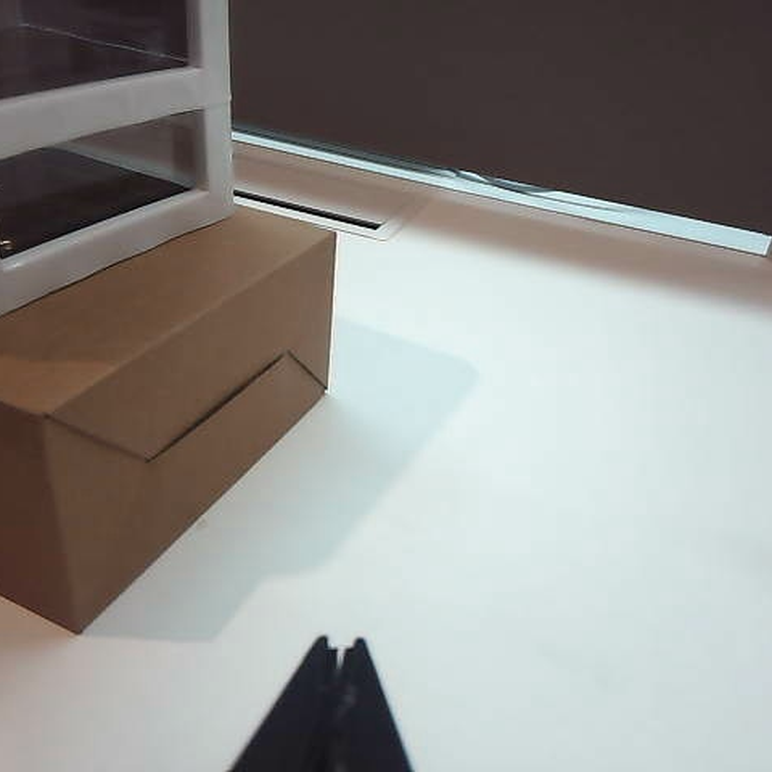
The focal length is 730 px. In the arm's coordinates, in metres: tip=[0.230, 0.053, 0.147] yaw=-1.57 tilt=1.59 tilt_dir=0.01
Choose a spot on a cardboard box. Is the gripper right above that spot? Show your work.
Cardboard box: pixel (65, 435)
Spot straight below the gripper: below the picture
Offset right in the picture ~ -0.087 m
Offset up in the picture ~ 0.109 m
Picture right, in the arm's axes = (cos(yaw), sin(yaw)) = (cos(-1.57), sin(-1.57)) = (0.001, -1.000)
Picture up, in the arm's axes = (-sin(yaw), cos(yaw)) = (1.000, 0.001)
Move = offset right * picture right + offset up * picture up = -0.087 * (0.001, -1.000) + 0.109 * (1.000, 0.001) = (0.109, 0.087) m
New position = tip + move = (0.230, 0.053) + (0.109, 0.087) = (0.339, 0.140) m
Length of the move = sqrt(0.109**2 + 0.087**2) = 0.139 m
Lined up (within 0.02 m)? 0.139 >= 0.02, so no
